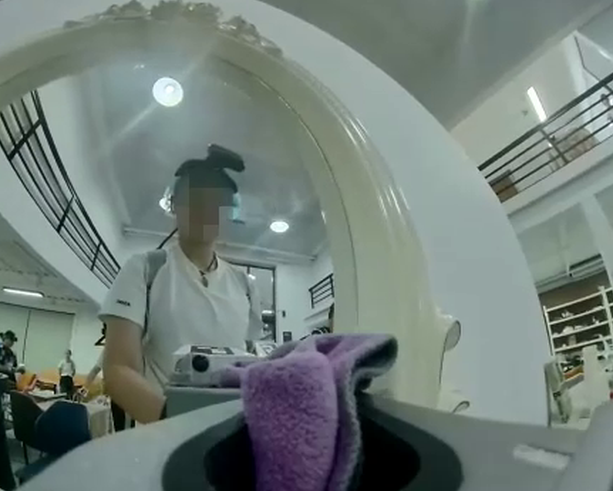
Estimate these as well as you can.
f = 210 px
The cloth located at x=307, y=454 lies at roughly 53 mm from the camera.
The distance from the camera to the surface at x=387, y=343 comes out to 97 mm.
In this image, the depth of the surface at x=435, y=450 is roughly 40 mm.
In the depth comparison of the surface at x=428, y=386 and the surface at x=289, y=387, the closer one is the surface at x=289, y=387.
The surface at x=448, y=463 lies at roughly 33 mm from the camera.
